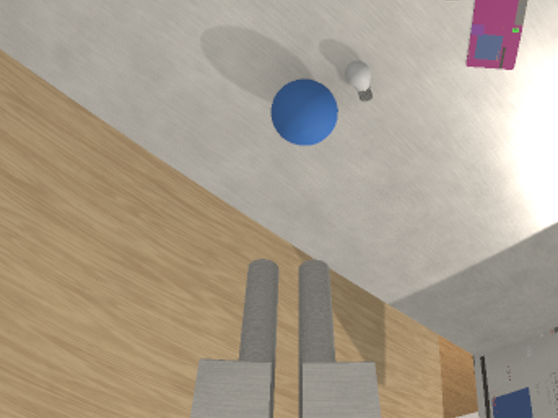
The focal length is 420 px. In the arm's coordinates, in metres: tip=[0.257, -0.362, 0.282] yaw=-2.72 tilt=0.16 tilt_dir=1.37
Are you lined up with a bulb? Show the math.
Bulb: at (360, 78)
Where the gripper would land: (321, 1)
Offset right in the picture ≈ 0.040 m
Offset up in the picture ≈ -0.066 m
Picture right, in the arm's axes = (cos(yaw), sin(yaw)) = (cos(-2.72), sin(-2.72)) = (-0.912, -0.409)
Picture up, in the arm's axes = (-sin(yaw), cos(yaw)) = (0.409, -0.912)
Move = offset right * picture right + offset up * picture up = 0.040 * (-0.912, -0.409) + (-0.066) * (0.409, -0.912) = (-0.063, 0.044) m
Target = tip + move = (0.257, -0.362) + (-0.063, 0.044) = (0.194, -0.318) m
Length of the move = sqrt((-0.063)^2 + 0.044^2) = 0.077 m
Lined up (within 0.02 m)? 0.077 >= 0.02, so no
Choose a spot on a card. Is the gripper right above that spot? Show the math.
Card: at (496, 28)
Where the gripper would land: (321, 1)
Offset right in the picture ≈ 0.172 m
Offset up in the picture ≈ -0.006 m
Picture right, in the arm's axes = (cos(yaw), sin(yaw)) = (cos(-2.72), sin(-2.72)) = (-0.912, -0.409)
Picture up, in the arm's axes = (-sin(yaw), cos(yaw)) = (0.409, -0.912)
Move = offset right * picture right + offset up * picture up = 0.172 * (-0.912, -0.409) + (-0.006) * (0.409, -0.912) = (-0.159, -0.065) m
Target = tip + move = (0.257, -0.362) + (-0.159, -0.065) = (0.098, -0.427) m
Length of the move = sqrt((-0.159)^2 + (-0.065)^2) = 0.172 m
Lined up (within 0.02 m)? 0.172 >= 0.02, so no
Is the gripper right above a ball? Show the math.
Ball: at (305, 113)
Where the gripper would land: (321, 1)
Offset right in the picture ≈ -0.009 m
Offset up in the picture ≈ -0.087 m
Picture right, in the arm's axes = (cos(yaw), sin(yaw)) = (cos(-2.72), sin(-2.72)) = (-0.912, -0.409)
Picture up, in the arm's axes = (-sin(yaw), cos(yaw)) = (0.409, -0.912)
Move = offset right * picture right + offset up * picture up = -0.009 * (-0.912, -0.409) + (-0.087) * (0.409, -0.912) = (-0.027, 0.083) m
Target = tip + move = (0.257, -0.362) + (-0.027, 0.083) = (0.230, -0.279) m
Length of the move = sqrt((-0.027)^2 + 0.083^2) = 0.087 m
Lined up (within 0.02 m)? 0.087 >= 0.02, so no
